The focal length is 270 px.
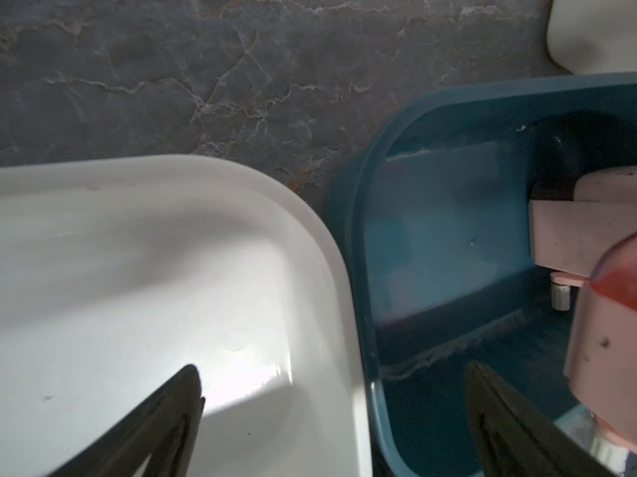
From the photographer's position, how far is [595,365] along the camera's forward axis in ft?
0.322

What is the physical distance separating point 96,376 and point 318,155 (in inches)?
5.74

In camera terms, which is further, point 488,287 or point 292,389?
point 488,287

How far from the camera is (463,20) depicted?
6.61 inches

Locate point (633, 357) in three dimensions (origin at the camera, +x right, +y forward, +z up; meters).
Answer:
(0.106, 0.087, -0.038)

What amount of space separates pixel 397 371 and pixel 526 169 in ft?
0.561

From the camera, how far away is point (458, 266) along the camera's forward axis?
0.188 m

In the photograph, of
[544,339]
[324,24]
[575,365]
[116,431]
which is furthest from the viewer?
[544,339]

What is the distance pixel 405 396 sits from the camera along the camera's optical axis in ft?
0.535

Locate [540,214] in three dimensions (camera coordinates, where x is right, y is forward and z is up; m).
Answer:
(0.166, 0.192, 0.017)

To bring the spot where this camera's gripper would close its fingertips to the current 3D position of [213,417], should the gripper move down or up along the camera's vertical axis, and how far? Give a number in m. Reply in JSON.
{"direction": "down", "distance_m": 0.041}

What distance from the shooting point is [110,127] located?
0.120 metres

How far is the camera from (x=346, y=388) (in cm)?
10.0

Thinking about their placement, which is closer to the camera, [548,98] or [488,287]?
[548,98]

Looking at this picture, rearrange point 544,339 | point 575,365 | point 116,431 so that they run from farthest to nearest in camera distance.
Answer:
point 544,339
point 575,365
point 116,431

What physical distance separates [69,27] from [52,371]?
13.6 cm

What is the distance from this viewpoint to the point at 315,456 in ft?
0.446

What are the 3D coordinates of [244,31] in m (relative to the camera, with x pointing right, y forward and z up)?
(-0.036, 0.131, 0.095)

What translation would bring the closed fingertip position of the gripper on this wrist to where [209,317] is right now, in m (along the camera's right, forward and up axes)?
(-0.060, 0.043, 0.010)

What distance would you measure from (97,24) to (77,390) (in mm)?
149

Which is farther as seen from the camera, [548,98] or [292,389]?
[292,389]

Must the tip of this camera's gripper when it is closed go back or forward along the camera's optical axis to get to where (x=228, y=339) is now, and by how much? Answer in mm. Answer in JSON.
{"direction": "forward", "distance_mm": 47}

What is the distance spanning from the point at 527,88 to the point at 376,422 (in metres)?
0.140

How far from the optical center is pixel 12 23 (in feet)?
0.349

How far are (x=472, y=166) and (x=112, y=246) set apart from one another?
0.697ft

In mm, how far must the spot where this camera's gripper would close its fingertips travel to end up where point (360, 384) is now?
12

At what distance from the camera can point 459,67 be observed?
6.75 inches
